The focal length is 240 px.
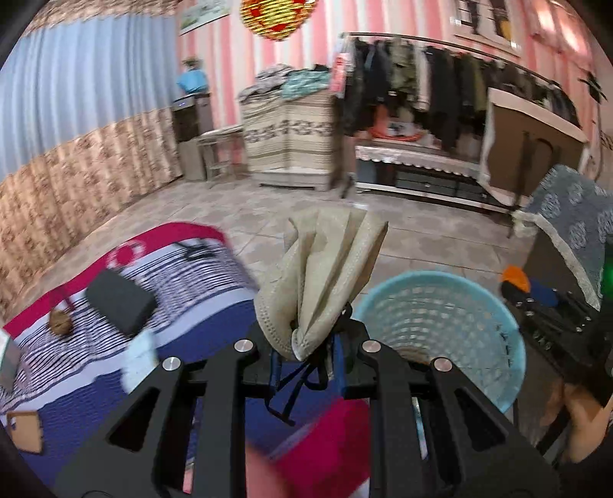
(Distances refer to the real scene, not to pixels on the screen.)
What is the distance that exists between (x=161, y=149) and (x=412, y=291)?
2904mm

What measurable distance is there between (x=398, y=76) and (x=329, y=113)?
1.986 feet

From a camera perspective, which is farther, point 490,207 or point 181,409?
point 490,207

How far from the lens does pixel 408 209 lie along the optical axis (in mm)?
1643

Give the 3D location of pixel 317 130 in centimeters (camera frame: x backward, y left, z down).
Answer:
(-166.6, -8.8, -86.9)

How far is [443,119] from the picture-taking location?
1.25 meters

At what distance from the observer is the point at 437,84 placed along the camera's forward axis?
114.5cm

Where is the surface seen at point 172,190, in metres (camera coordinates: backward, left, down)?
(-2.313, 1.501, -0.593)

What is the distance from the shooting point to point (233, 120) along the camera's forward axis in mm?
2307

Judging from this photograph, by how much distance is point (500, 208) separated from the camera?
1478 mm

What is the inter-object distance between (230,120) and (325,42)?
133.9 cm

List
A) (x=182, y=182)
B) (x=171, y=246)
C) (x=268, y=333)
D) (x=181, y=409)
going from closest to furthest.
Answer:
(x=181, y=409)
(x=268, y=333)
(x=171, y=246)
(x=182, y=182)

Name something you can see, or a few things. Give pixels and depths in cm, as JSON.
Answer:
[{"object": "beige cloth", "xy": [318, 275], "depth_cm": 8.7}, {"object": "basket", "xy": [441, 307], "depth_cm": 33.8}, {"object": "dark box", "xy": [121, 302], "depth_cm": 26.0}, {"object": "bed", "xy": [183, 307], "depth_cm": 27.2}]

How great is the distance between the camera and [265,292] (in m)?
0.09

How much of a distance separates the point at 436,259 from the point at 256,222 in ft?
3.73

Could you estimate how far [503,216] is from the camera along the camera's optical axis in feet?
5.05

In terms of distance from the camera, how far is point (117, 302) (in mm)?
259

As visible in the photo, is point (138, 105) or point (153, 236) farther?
point (138, 105)
